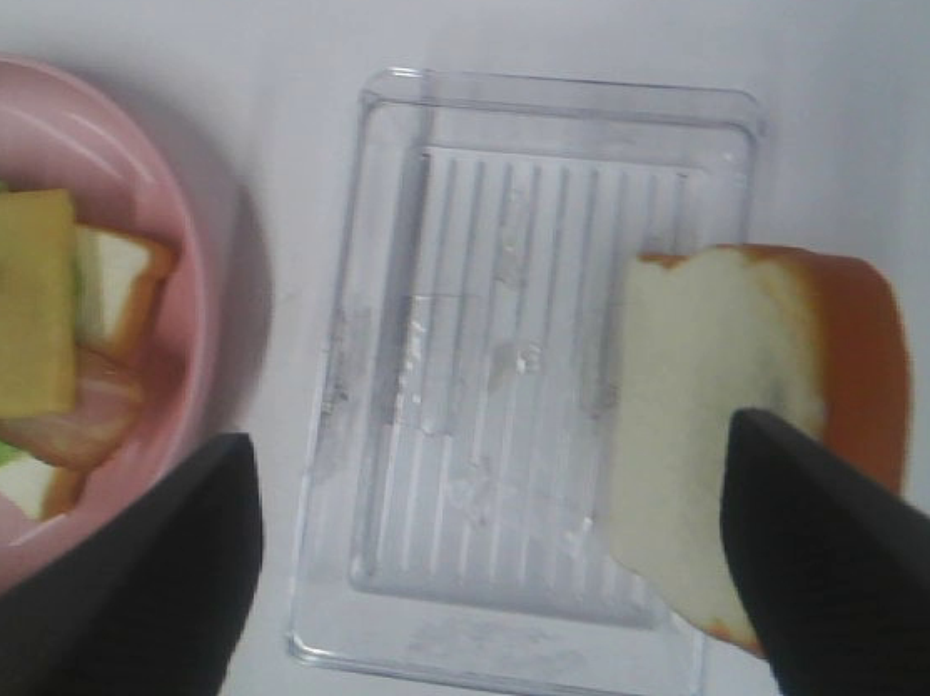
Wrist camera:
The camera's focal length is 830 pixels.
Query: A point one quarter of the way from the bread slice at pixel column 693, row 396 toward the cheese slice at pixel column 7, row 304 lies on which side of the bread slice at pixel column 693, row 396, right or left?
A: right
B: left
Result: B
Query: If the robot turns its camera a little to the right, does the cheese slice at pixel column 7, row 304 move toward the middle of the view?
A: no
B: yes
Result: A
